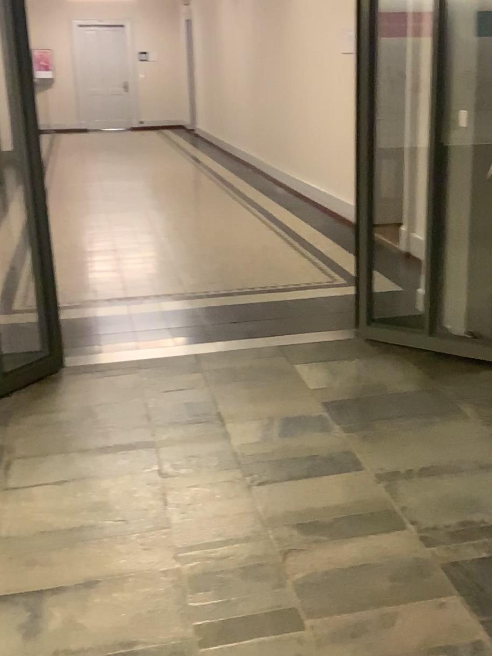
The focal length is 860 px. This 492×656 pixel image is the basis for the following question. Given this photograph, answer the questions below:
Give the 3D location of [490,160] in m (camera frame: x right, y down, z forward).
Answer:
(1.27, -0.87, 4.38)

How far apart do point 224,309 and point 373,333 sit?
0.91 meters

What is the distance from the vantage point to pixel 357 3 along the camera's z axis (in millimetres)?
4152

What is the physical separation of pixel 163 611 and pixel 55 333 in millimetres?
2135

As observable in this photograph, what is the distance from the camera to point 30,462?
3.35 meters

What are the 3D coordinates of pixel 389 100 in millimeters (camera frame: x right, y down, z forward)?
(792, -1262, 4684)

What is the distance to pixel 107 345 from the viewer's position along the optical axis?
4517 mm

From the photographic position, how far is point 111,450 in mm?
3421

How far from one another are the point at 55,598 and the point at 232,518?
647 millimetres

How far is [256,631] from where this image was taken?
7.70ft

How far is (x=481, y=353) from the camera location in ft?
14.2

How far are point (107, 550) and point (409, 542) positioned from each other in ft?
3.14

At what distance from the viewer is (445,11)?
406cm

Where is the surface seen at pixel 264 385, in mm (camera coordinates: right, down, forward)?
(87, 268, 3991)

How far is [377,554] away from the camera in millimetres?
2669

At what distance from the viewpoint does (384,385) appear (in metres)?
3.98

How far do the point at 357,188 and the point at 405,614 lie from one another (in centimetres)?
249
